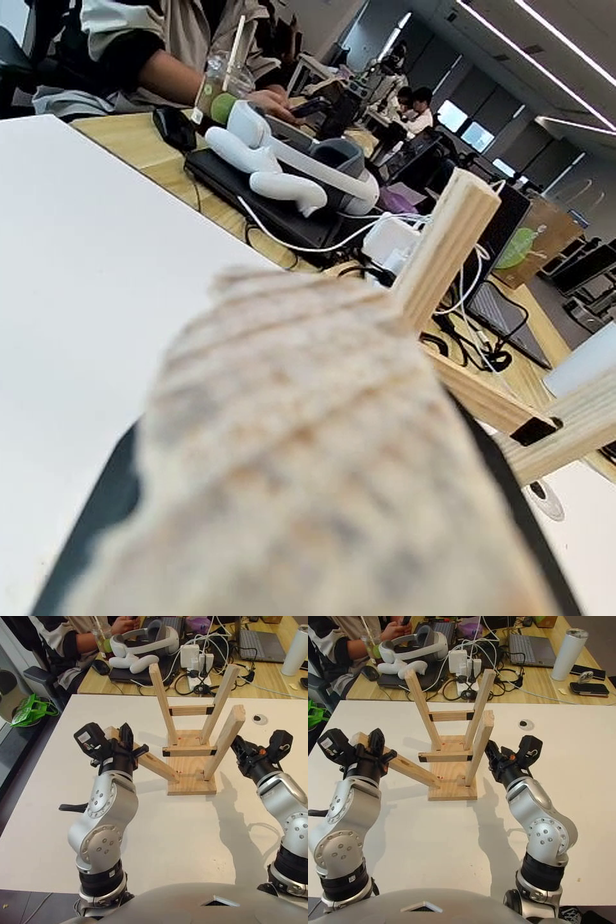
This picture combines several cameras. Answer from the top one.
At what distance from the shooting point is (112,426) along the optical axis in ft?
0.805

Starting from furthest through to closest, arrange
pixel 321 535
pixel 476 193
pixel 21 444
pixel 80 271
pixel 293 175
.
pixel 293 175
pixel 80 271
pixel 21 444
pixel 476 193
pixel 321 535

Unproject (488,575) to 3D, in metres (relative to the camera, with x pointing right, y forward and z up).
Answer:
(0.035, 0.074, -0.051)

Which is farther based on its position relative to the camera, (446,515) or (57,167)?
(57,167)

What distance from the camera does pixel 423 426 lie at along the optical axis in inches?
4.02

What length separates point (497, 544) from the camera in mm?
83

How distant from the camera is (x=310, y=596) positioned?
86mm

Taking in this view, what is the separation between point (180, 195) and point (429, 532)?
528 mm

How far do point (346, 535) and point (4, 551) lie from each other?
0.196 m

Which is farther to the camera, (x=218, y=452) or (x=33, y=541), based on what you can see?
(x=33, y=541)

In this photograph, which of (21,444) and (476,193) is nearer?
(476,193)

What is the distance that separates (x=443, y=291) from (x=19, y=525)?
23.1cm

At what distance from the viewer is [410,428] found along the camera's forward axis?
10.0 cm

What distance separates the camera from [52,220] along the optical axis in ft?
1.151

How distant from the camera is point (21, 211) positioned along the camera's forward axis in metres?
0.339

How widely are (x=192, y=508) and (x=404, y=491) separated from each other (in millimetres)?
43

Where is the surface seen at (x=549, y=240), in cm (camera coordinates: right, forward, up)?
(76.7, 125.0, 21.4)

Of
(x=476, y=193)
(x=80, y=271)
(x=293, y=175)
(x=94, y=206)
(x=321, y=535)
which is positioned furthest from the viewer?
(x=293, y=175)

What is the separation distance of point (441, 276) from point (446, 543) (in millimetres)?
128

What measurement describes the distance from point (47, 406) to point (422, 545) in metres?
0.241

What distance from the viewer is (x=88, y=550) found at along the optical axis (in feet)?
0.220

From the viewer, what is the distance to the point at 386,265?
665mm

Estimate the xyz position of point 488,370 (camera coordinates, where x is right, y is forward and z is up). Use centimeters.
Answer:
(31.6, 68.0, -10.9)
